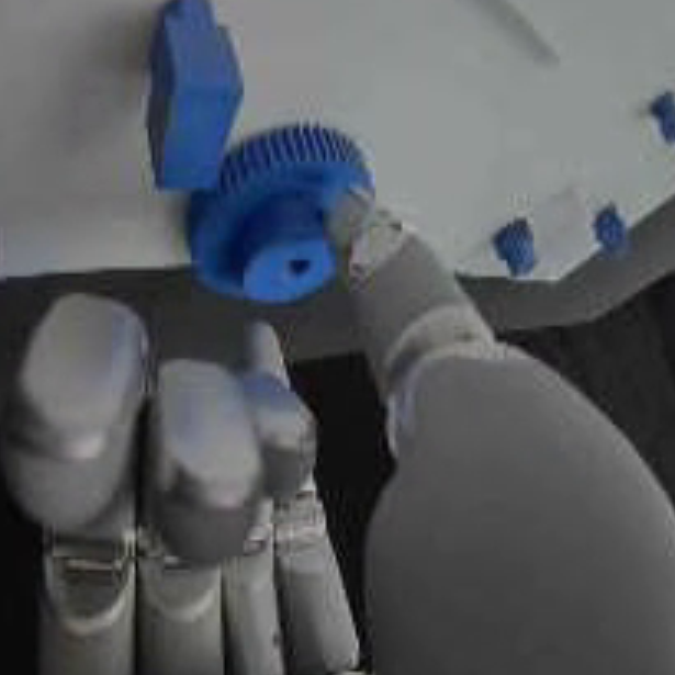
Please compute the straight-line distance between the blue gear @ column 274, row 218 and pixel column 120, row 11. Answer in millimetres. A rough figure will do. -> Just about 62 millimetres.
What distance is the blue gear @ column 274, row 218 from the camera at? Answer in millimetres. A rough figure will do. -> About 127 millimetres from the camera.
What is the distance between the camera and pixel column 591, row 60? Answer in millimetres. A rough figure will do. -> It's roughly 130 millimetres from the lens.
Farther one, pixel column 436, row 4 or pixel column 370, row 162? -> Pixel column 370, row 162 is farther.
Can you tell how far pixel column 83, row 44 is from the camera? Answer in millimetres. A rough figure will do. -> About 78 millimetres.
Pixel column 274, row 291 or pixel column 120, row 11: which one is farther away from the camera? -> Pixel column 274, row 291 is further.
How far is pixel column 83, row 44 located from pixel column 591, row 60? Answer in millimetres. A rough figure will do. -> I get 150 millimetres.
